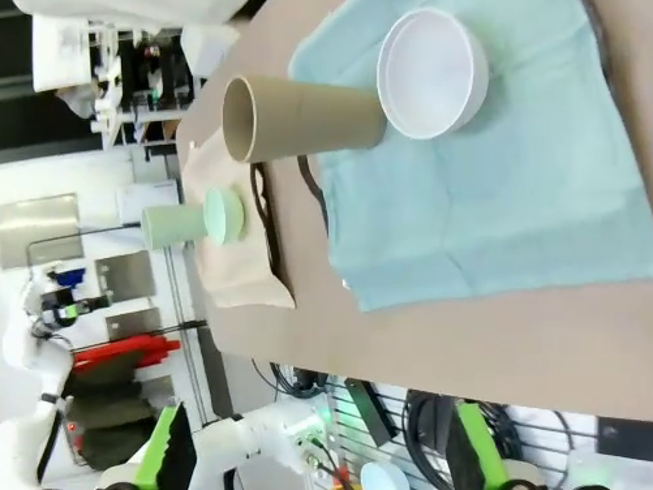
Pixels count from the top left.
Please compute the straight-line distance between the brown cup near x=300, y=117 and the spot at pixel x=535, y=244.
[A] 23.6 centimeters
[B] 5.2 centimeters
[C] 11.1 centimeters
A
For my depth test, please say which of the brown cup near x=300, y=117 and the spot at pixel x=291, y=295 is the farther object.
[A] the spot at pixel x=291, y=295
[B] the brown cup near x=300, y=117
A
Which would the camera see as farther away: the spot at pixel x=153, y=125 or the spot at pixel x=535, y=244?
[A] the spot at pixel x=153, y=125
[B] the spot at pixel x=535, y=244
A
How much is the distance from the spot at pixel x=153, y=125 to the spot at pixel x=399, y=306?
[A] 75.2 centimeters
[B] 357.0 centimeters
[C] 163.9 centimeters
B
